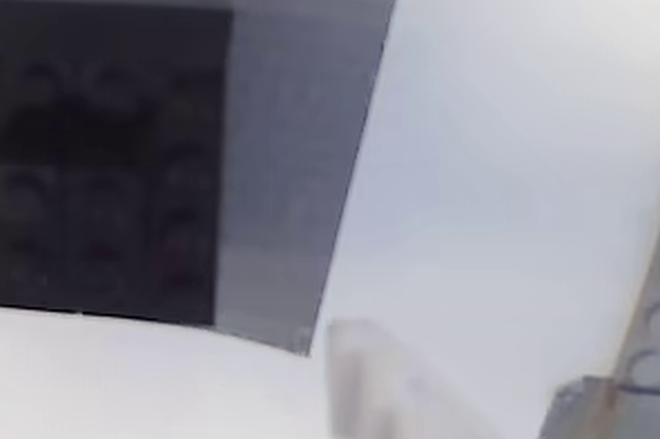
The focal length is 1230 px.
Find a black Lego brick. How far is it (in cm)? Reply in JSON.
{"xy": [76, 110], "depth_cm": 13.2}
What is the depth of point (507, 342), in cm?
16.3
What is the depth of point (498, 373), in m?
0.17
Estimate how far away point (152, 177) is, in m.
0.13
